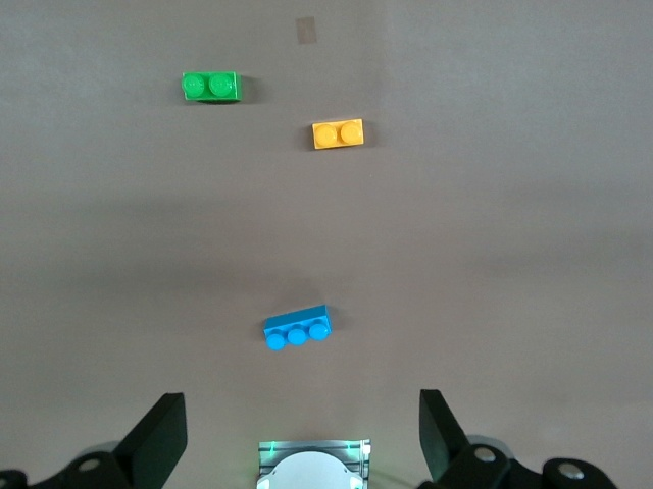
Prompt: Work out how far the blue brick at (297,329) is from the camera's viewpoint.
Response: 0.570 meters.

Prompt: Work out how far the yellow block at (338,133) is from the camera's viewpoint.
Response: 0.500 meters.

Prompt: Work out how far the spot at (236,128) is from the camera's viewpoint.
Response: 0.526 meters.

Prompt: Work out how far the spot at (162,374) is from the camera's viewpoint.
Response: 0.640 meters.

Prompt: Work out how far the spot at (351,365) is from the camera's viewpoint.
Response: 0.649 meters.

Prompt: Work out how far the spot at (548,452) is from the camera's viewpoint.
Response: 0.724 meters.

